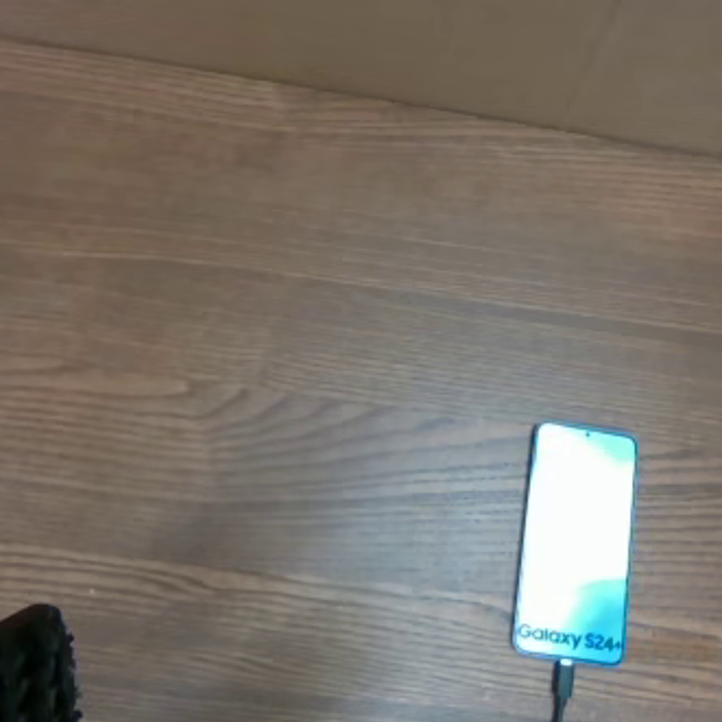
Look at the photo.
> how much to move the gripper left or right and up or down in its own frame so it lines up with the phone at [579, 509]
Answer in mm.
right: 114, then down: 216
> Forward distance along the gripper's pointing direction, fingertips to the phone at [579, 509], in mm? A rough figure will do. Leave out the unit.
337
